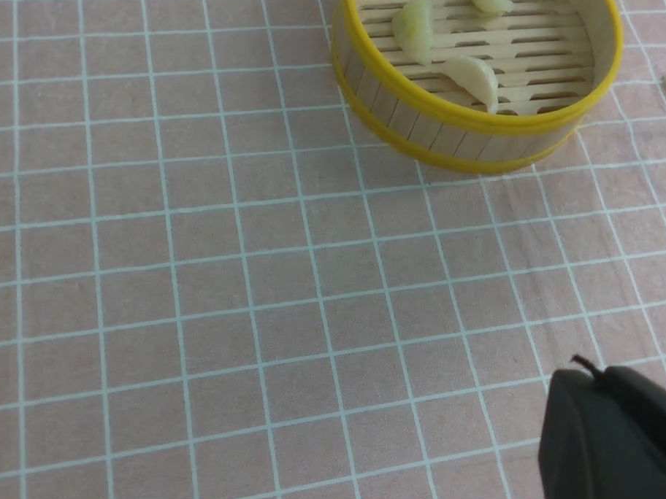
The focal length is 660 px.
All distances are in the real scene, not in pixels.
> Could you work out the distance between pixel (72, 436) and pixel (584, 216)? Reply in plain English.
Looks like 0.415 meters.
> From this vantage point, how far off is pixel (253, 32)? Reply in plain English.
0.558 meters, roughly.
> Given 0.9 meters, is pixel (18, 225) nearer the camera than that? (yes/no)
Yes.
> Is it pixel (72, 436) or pixel (472, 312) that's farther from the camera? Reply in plain English.
It would be pixel (472, 312).
> What's the depth to pixel (75, 226)? Reply in plain English.
Maybe 0.462 meters.
